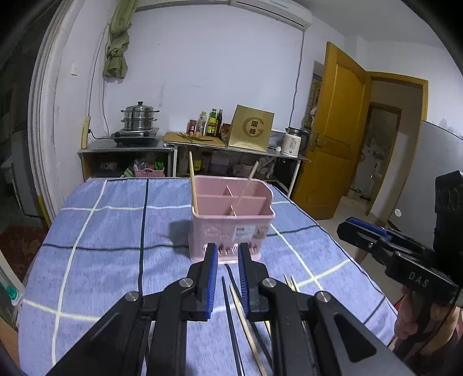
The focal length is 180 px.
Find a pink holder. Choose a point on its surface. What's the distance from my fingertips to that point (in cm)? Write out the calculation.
Where the fingertips would meet: at (229, 248), depth ≈ 13.1 cm
Pink holder: at (231, 223), depth ≈ 29.5 cm
Ahead = object depth − fingertip depth = 29.5 − 13.1 = 16.4 cm
Right of the fingertips ≈ 0.4 cm
Down from the fingertips ≈ 0.0 cm
Distance = √(ahead² + right² + down²) = √(16.4² + 0.4² + 0.0²) = 16.4 cm
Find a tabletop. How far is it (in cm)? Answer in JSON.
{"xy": [101, 231], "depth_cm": 32.7}
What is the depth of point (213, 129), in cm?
150.9
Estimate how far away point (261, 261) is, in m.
0.354
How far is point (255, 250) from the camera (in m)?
0.349
